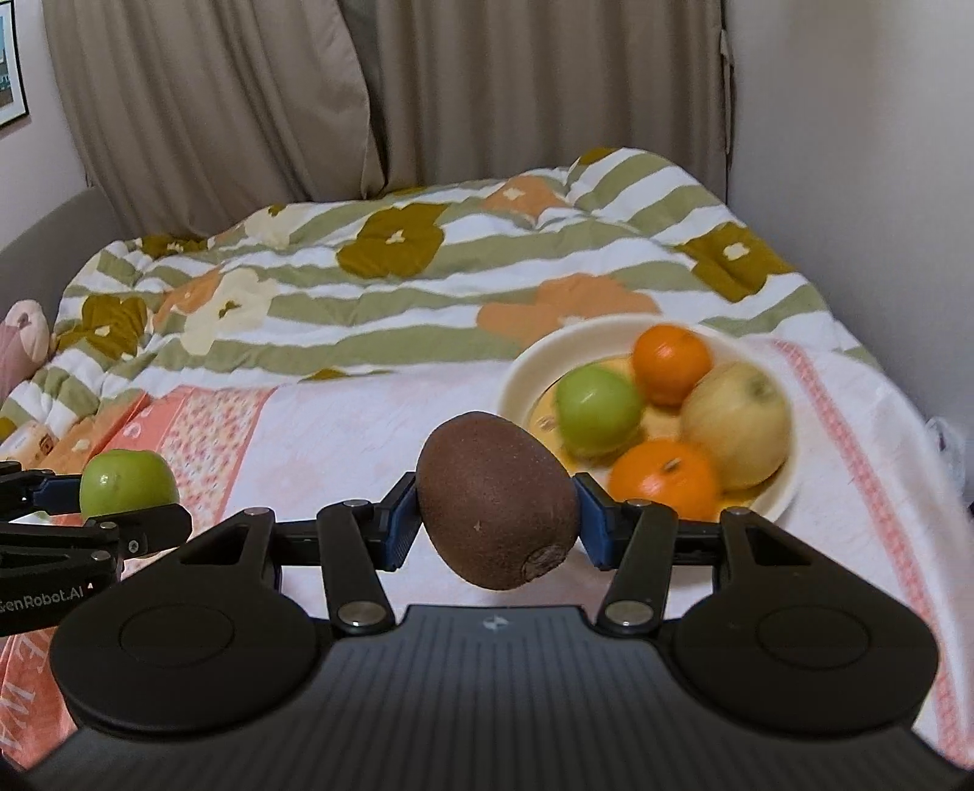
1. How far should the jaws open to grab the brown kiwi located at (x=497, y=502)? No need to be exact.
Something like 43 mm.
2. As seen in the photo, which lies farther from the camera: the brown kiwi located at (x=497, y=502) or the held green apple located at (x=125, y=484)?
The held green apple is deeper.
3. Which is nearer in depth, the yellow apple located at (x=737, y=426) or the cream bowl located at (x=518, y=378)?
The nearer one is the yellow apple.
